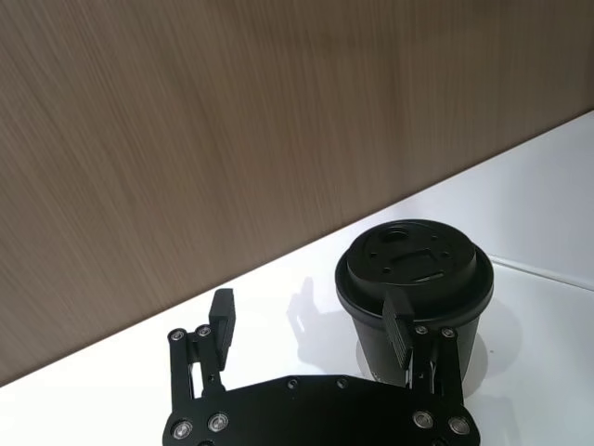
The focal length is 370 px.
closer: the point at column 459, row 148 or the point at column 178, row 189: The point at column 178, row 189.
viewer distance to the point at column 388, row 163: 43.7 cm.
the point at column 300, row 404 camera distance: 11.1 cm.
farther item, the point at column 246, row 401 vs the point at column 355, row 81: The point at column 355, row 81.
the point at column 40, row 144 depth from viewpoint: 26.6 cm.
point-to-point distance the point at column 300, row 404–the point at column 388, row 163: 36.4 cm.
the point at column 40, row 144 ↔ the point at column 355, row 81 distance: 28.7 cm.
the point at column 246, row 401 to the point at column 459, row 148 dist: 47.2 cm.
